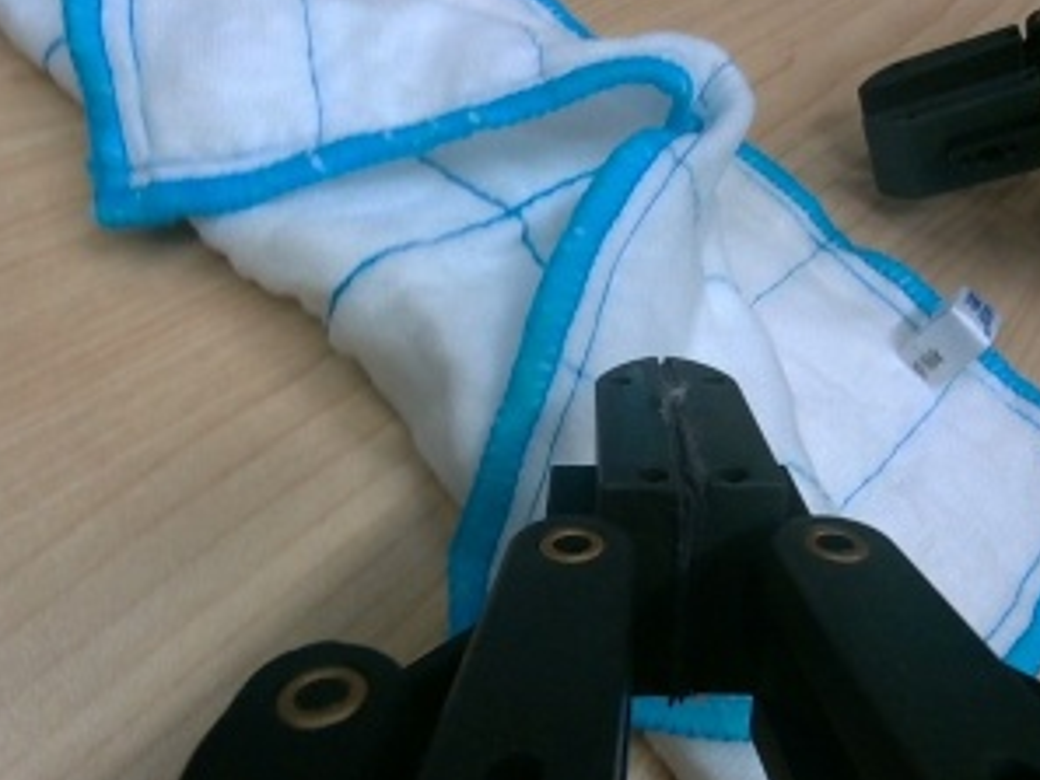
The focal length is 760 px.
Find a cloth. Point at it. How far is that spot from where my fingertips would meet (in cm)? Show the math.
Where the fingertips would meet: pixel (657, 442), depth ≈ 11.2 cm
Cloth: pixel (470, 176), depth ≈ 15.7 cm
Forward = object depth - fingertip depth = 15.7 - 11.2 = 4.5 cm
Right of the fingertips ≈ -3.4 cm
Down from the fingertips ≈ -5.3 cm
Distance = sqrt(forward^2 + right^2 + down^2) = sqrt(4.5^2 + (-3.4)^2 + (-5.3)^2) = 7.7 cm
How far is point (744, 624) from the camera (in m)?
0.08
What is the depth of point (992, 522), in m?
0.17
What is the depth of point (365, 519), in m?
0.13
